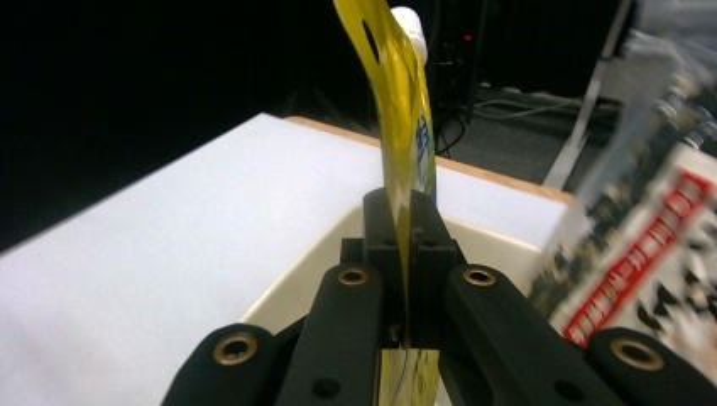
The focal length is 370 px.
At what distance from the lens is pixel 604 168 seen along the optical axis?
154mm

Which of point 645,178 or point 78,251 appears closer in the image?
point 645,178

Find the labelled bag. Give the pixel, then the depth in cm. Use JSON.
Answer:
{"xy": [650, 246], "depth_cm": 12.4}

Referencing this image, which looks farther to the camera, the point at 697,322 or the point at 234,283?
the point at 234,283

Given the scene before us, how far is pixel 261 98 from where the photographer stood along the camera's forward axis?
1.42m

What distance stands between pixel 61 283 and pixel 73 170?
0.79m

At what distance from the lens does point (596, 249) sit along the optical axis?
146 mm

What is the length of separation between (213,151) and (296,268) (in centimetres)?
32.5

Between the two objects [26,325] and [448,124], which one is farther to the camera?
[448,124]

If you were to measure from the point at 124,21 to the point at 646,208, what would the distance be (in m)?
1.18

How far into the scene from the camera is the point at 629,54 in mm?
149

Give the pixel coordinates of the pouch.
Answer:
(403, 134)

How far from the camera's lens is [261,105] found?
1.43 m

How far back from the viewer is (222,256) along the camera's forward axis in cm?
31.9

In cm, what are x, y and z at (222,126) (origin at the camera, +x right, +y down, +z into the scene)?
(-47.9, -27.0, 130.0)

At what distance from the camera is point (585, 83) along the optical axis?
1.79 metres

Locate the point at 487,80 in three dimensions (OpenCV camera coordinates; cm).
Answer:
(72.2, -67.7, 203.3)

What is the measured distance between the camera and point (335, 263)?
0.683 feet

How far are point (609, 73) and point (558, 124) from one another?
0.42 m
